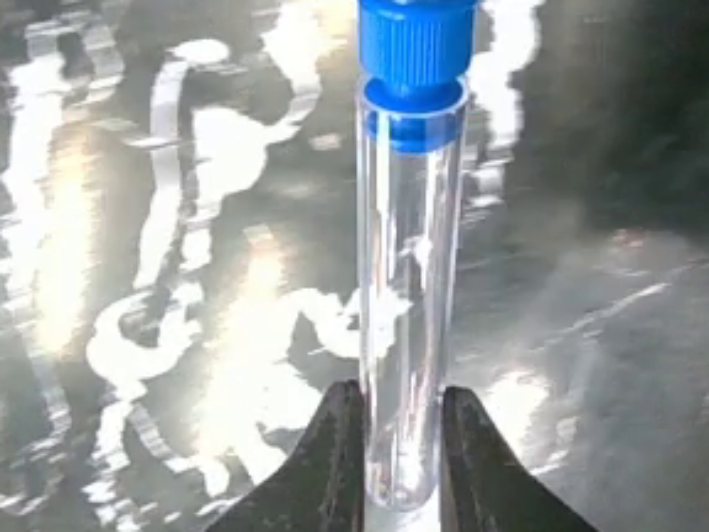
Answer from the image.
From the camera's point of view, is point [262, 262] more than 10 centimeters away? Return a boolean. true
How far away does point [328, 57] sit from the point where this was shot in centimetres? 17.0 centimeters
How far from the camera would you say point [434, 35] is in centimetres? 10.0 centimeters
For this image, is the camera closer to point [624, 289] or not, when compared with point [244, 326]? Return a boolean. true
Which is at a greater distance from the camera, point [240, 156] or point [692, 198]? point [240, 156]
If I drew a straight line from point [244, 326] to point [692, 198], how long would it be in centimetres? 10.5 centimeters
